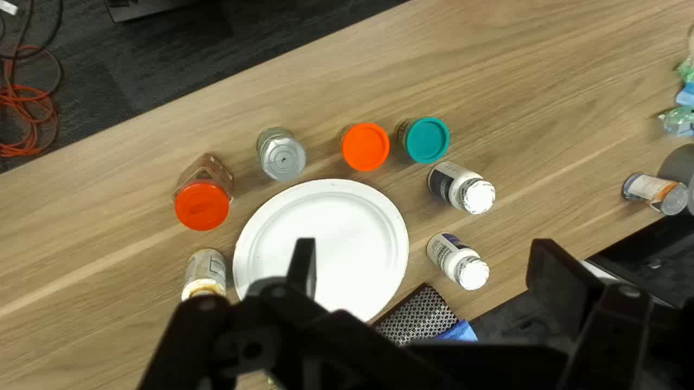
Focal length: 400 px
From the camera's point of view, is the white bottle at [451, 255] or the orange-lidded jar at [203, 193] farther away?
the white bottle
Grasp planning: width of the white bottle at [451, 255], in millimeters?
approx. 44mm
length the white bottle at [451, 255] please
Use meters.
approx. 0.089m
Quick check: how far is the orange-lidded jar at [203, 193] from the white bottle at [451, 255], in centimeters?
approx. 30.4cm
